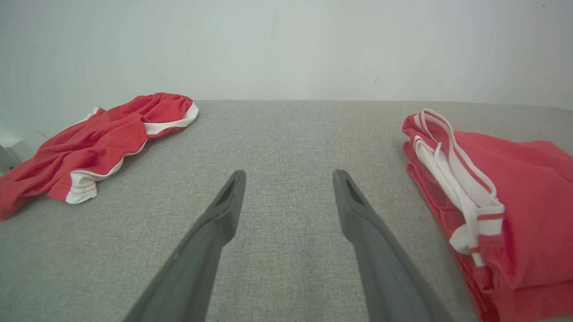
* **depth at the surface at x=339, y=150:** 272mm.
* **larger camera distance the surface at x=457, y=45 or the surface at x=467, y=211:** The surface at x=457, y=45.
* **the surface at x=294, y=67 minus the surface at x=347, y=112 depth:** 192mm.
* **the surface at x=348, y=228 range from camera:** 88mm.
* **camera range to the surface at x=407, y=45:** 533mm.
